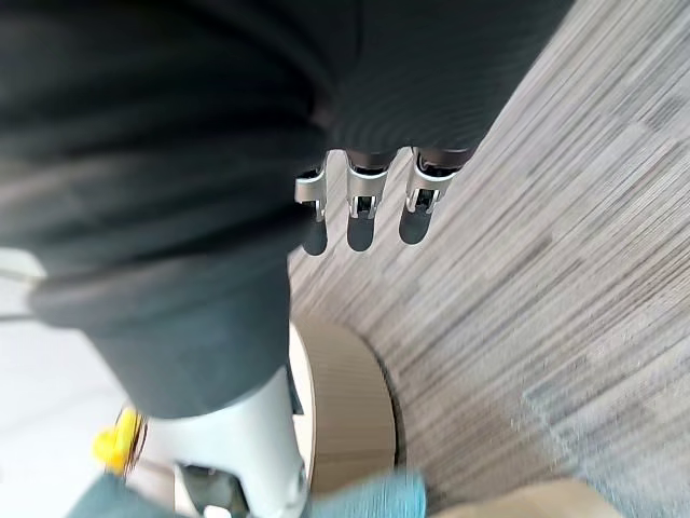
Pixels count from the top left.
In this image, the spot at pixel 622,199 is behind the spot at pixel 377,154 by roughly 35.6 cm.
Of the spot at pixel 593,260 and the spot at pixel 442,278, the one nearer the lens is the spot at pixel 593,260.
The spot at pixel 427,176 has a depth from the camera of 13.0 cm.
